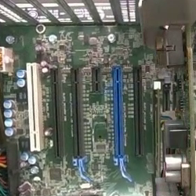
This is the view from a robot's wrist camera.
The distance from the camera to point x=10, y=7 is 27 cm.
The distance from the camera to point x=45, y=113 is 32 cm.
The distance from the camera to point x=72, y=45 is 32 cm.
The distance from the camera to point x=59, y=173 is 32 cm.
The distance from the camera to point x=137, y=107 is 31 cm.
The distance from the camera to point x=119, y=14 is 28 cm.
